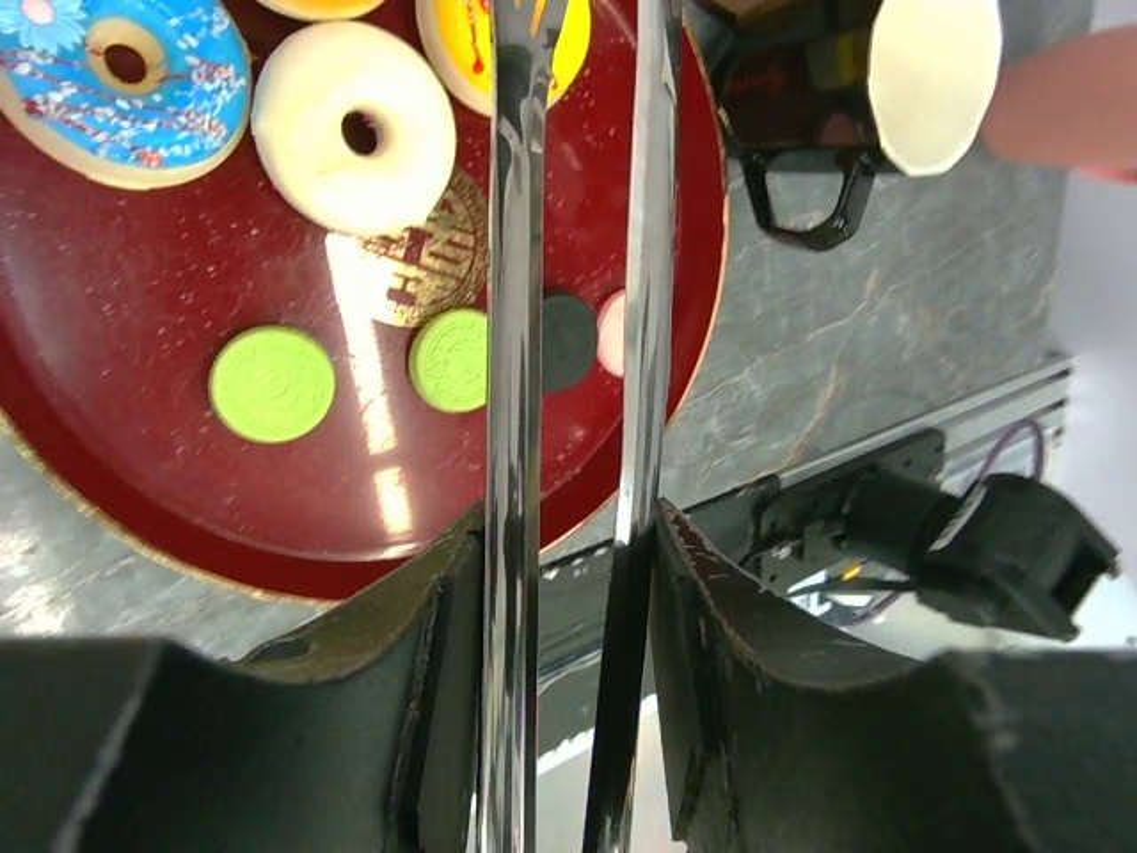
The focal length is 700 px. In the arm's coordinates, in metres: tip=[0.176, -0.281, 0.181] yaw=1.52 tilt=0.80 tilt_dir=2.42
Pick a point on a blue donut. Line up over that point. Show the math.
Blue donut: at (174, 119)
Where the gripper would land: (350, 386)
Gap right in the picture: about -0.054 m
Gap up in the picture: about 0.093 m
Picture right, in the arm's axes = (cos(yaw), sin(yaw)) = (cos(1.52), sin(1.52)) = (0.051, 0.999)
Picture up, in the arm's axes = (-sin(yaw), cos(yaw)) = (-0.999, 0.051)
Move = gap right * picture right + gap up * picture up = -0.054 * (0.051, 0.999) + 0.093 * (-0.999, 0.051) = (-0.096, -0.049) m
Target = tip + move = (0.176, -0.281) + (-0.096, -0.049) = (0.080, -0.330) m
Distance to move = sqrt((-0.096)^2 + (-0.049)^2) = 0.108 m
Lined up before moving (within 0.02 m)? 0.108 >= 0.02, so no
